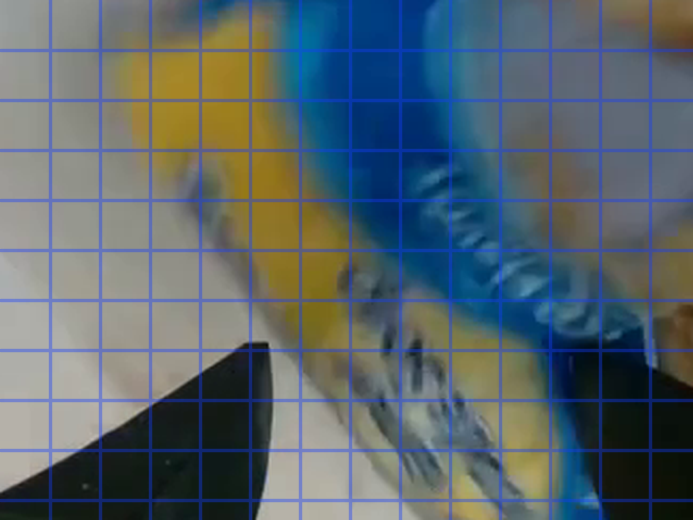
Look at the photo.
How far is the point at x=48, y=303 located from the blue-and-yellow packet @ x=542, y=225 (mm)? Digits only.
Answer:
99
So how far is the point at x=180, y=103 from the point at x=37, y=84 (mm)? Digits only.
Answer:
37
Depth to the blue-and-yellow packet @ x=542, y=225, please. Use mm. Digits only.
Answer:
99
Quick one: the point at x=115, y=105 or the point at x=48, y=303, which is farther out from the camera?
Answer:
point at x=48, y=303
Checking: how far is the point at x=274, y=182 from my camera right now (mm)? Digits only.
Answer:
97
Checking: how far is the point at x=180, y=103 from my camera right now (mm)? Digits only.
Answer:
96
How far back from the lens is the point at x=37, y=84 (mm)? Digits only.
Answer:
118
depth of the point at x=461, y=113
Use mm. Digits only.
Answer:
94
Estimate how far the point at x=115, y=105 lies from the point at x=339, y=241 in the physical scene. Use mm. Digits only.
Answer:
51
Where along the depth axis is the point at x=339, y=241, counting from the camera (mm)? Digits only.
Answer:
100
